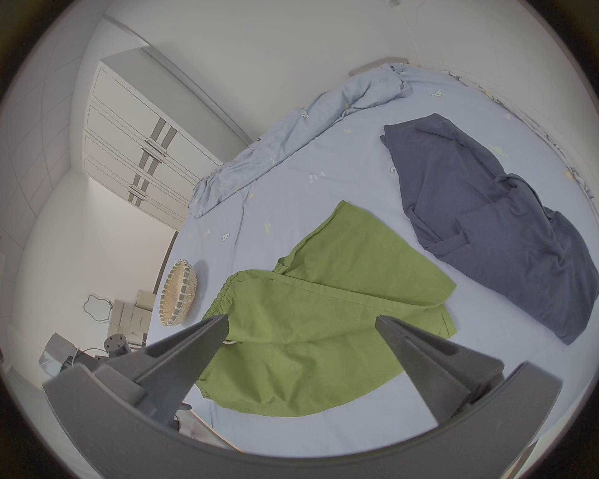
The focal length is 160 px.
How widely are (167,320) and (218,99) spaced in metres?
1.749

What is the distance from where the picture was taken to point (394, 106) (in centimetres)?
40.8

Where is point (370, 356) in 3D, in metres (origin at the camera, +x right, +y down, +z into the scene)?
(0.098, 0.162, 0.183)

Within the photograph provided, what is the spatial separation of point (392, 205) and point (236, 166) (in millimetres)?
772

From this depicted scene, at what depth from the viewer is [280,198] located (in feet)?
1.607

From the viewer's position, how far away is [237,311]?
0.341m

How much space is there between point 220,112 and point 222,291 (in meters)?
1.686

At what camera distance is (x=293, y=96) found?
1.130 m

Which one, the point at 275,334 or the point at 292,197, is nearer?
the point at 275,334

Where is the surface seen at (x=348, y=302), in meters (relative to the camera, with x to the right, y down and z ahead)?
(0.077, 0.097, 0.234)

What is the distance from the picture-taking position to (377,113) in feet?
1.432

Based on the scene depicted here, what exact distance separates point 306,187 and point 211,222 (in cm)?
57.3

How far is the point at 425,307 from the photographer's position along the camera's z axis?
16.1 centimetres

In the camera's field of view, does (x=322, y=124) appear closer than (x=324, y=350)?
No

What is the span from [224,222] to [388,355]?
2.272 ft

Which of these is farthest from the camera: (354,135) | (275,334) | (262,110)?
(262,110)

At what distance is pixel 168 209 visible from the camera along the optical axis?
65.78 inches

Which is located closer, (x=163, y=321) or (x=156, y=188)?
(x=163, y=321)

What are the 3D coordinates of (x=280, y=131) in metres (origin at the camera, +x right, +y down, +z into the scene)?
(-0.090, -0.504, 0.666)

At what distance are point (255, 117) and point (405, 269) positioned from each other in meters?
1.728

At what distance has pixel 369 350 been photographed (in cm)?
18.7

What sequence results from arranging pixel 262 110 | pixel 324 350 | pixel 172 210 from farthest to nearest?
1. pixel 172 210
2. pixel 262 110
3. pixel 324 350

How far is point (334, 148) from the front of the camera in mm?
466
